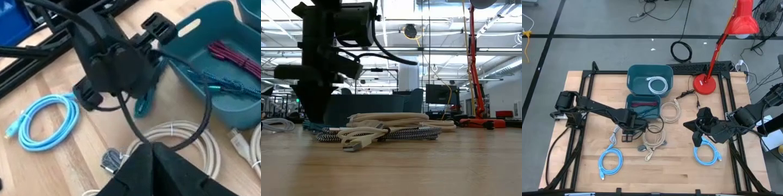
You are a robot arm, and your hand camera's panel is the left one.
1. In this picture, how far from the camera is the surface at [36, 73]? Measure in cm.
69 centimetres.
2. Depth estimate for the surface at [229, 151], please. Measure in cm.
40 centimetres.
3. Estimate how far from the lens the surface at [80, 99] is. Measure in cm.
42 centimetres.
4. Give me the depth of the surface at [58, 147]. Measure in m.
0.52 metres.
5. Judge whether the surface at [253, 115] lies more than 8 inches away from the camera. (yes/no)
Yes.
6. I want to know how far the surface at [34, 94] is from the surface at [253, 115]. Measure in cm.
47 centimetres.
